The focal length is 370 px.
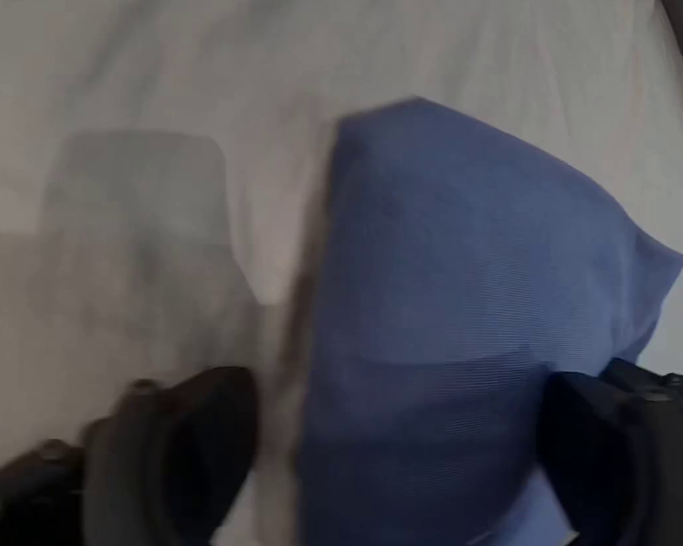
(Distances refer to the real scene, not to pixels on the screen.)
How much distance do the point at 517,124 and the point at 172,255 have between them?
167 millimetres

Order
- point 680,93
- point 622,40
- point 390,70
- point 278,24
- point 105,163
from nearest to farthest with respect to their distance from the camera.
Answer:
point 105,163 → point 278,24 → point 390,70 → point 622,40 → point 680,93

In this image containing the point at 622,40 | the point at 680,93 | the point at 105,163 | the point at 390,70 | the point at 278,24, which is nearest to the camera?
the point at 105,163

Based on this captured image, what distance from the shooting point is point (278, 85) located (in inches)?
4.23

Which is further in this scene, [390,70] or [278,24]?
[390,70]

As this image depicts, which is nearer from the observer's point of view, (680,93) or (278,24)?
(278,24)

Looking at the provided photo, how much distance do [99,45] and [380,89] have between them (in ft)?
0.317

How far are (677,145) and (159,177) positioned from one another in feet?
1.948

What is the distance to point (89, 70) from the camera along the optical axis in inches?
3.14

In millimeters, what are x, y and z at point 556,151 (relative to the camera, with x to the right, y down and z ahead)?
(123, -67, 182)

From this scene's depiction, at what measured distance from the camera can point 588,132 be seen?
206 mm

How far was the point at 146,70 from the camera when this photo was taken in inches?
3.46

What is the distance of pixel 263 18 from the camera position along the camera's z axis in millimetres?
103

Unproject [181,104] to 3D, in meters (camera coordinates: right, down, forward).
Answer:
(-0.047, -0.045, 0.094)

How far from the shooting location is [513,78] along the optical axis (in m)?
0.166

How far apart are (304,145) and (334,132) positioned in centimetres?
1.2

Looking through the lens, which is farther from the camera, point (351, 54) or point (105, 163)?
point (351, 54)

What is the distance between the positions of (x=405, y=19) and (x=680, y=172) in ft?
1.580

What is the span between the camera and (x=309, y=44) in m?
0.111

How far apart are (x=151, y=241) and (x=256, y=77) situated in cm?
5.8

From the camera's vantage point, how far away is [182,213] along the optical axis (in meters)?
0.096

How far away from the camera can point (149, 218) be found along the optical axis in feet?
0.302

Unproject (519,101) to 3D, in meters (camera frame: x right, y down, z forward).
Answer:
(0.094, -0.090, 0.168)
